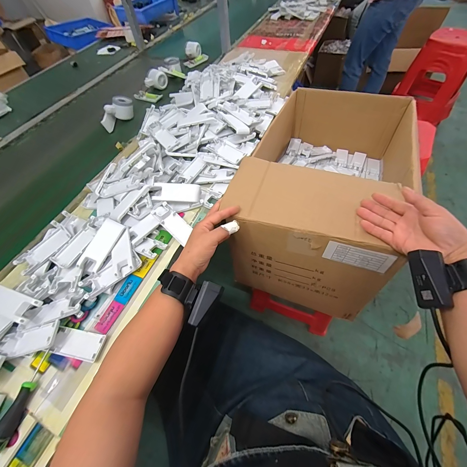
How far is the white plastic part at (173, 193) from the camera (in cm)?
49.5
